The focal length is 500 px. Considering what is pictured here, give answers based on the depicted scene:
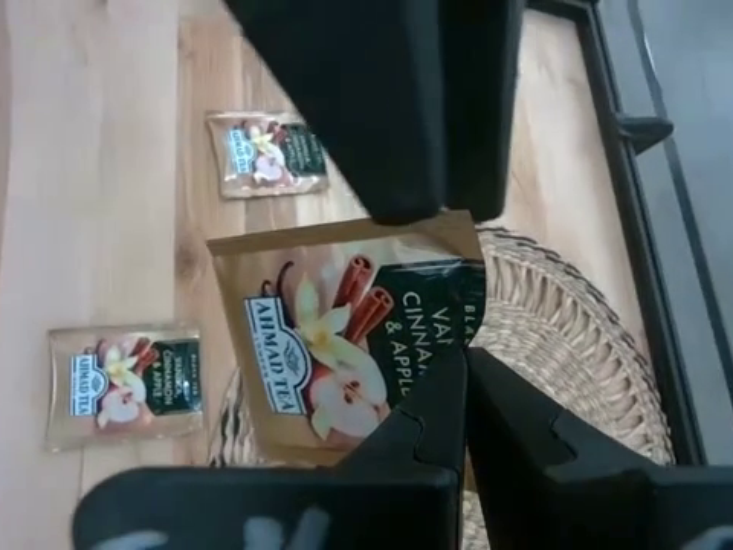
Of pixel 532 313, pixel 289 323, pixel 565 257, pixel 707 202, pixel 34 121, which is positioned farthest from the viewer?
pixel 707 202

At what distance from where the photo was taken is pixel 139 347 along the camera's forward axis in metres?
0.299

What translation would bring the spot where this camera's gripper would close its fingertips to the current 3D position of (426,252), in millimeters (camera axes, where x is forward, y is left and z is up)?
(3, 8, 24)

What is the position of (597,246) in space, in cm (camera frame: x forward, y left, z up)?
(44.7, -21.7, 2.7)

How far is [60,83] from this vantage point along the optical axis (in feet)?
1.073

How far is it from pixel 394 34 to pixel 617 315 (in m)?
0.429

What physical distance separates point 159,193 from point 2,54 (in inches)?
4.71

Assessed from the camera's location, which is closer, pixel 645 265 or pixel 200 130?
pixel 200 130

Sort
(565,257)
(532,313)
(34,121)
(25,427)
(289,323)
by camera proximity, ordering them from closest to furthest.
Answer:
1. (289,323)
2. (25,427)
3. (34,121)
4. (532,313)
5. (565,257)

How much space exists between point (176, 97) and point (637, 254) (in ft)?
1.355

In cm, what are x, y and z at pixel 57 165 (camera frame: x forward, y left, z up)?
(31.3, 18.3, 6.5)

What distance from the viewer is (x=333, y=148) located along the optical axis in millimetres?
77

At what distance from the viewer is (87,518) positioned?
3.9 centimetres

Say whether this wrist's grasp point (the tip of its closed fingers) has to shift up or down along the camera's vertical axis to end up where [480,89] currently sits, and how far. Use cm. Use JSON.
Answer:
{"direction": "up", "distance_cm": 5.9}

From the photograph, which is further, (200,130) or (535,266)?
(535,266)

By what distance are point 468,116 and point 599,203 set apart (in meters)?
0.414

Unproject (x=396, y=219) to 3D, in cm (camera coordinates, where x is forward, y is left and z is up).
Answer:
(7.9, -0.5, 0.9)

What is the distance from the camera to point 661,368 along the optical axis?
0.425 meters

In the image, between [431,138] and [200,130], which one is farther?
[200,130]

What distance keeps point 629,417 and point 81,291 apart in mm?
417

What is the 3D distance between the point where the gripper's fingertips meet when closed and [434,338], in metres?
0.008

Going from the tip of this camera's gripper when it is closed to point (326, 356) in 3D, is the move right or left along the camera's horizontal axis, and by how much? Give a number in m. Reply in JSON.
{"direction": "left", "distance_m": 0.031}

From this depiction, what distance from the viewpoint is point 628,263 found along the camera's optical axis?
0.455 meters

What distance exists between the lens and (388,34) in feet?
0.222

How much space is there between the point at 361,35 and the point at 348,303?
2.52 inches

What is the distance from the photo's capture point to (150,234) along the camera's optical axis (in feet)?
1.051

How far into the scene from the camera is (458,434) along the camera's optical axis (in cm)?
6.7
